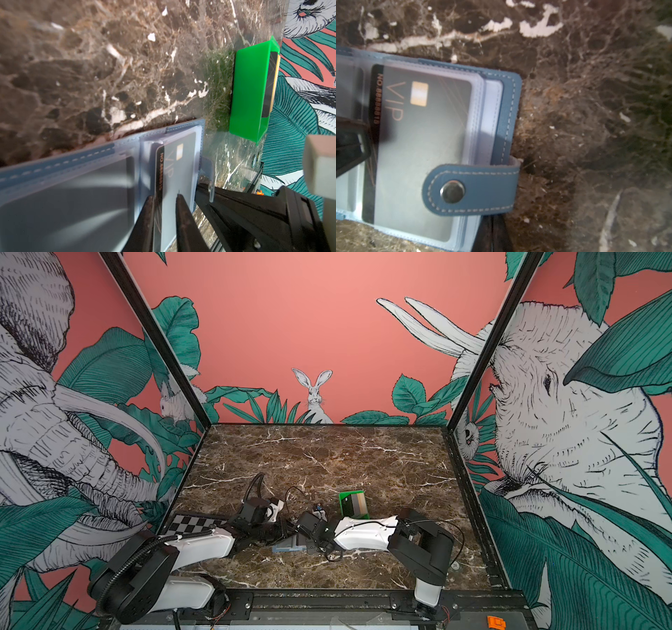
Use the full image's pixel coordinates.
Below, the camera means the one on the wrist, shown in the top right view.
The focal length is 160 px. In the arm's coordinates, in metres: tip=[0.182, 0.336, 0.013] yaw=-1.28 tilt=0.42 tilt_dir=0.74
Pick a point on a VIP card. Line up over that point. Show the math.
VIP card: at (423, 142)
Where the gripper would land: (490, 219)
Offset right in the picture ≈ -0.034 m
Offset up in the picture ≈ 0.045 m
Picture right, in the arm's axes = (cos(yaw), sin(yaw)) = (cos(-1.28), sin(-1.28)) = (0.287, -0.958)
Picture up, in the arm's axes = (-sin(yaw), cos(yaw)) = (0.958, 0.287)
Move = offset right × picture right + offset up × picture up = -0.034 × (0.287, -0.958) + 0.045 × (0.958, 0.287) = (0.033, 0.045) m
New position = tip + move = (0.182, 0.336) + (0.033, 0.045) = (0.215, 0.381) m
Length of the move = √(0.033² + 0.045²) = 0.056 m
Already lined up (within 0.02 m)? 0.056 ≥ 0.02, so no
